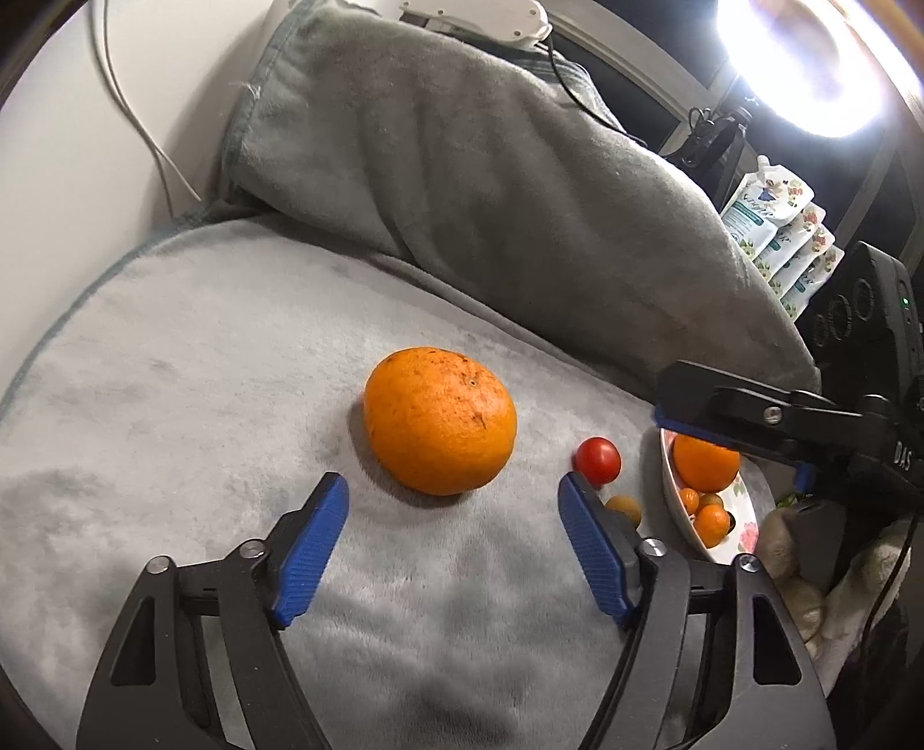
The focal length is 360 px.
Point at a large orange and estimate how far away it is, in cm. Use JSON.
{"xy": [440, 420], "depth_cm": 13.8}
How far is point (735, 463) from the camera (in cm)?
24.1
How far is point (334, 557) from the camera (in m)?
0.123
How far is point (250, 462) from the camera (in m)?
0.131
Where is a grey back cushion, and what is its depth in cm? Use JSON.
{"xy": [491, 191], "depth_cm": 22.8}
